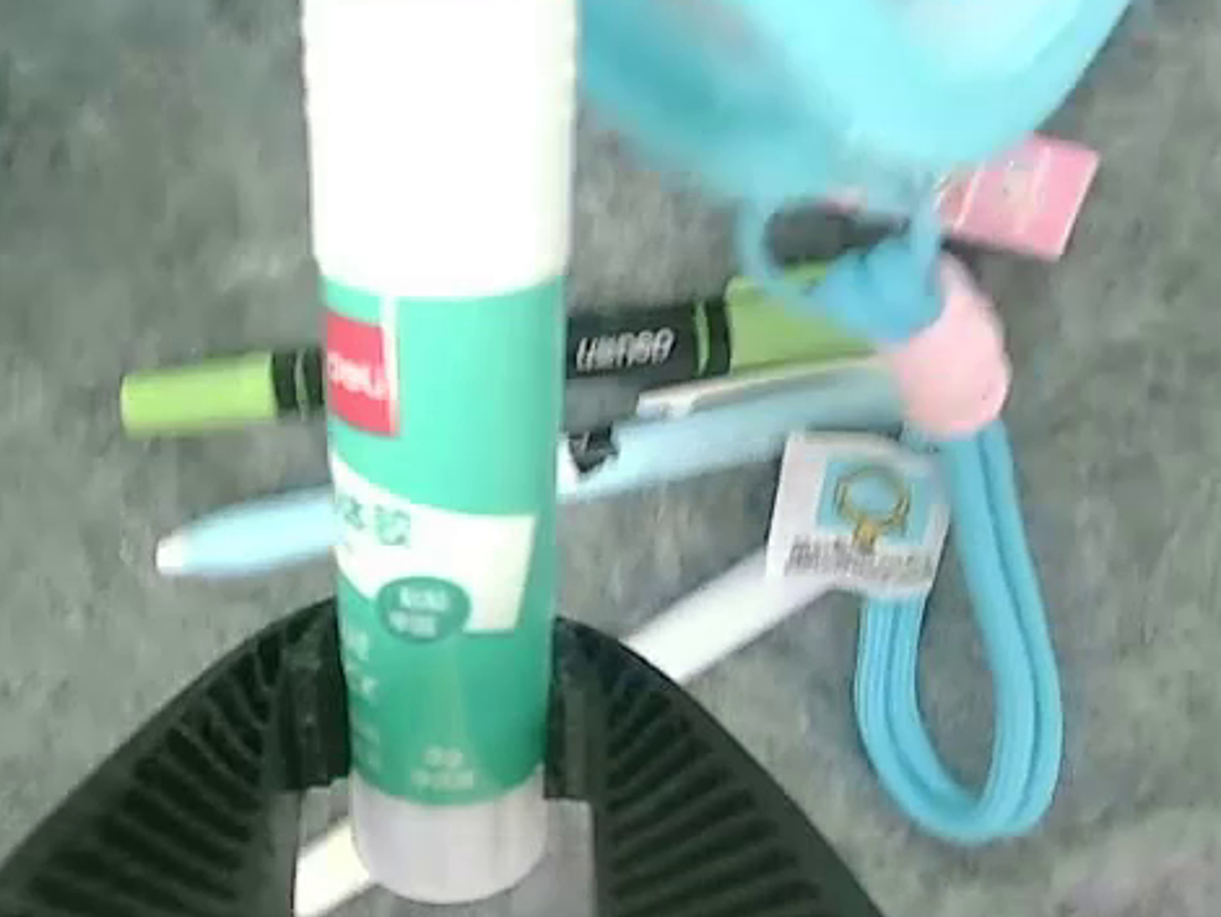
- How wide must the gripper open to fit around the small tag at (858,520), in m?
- 0.032 metres
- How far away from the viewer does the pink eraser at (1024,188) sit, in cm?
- 18.9 centimetres
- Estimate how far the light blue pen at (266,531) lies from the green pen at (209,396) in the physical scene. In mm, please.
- 27 millimetres
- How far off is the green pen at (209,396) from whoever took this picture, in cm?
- 19.9 centimetres
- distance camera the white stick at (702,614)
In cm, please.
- 21.8 centimetres
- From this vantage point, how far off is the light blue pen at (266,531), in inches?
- 8.3 inches
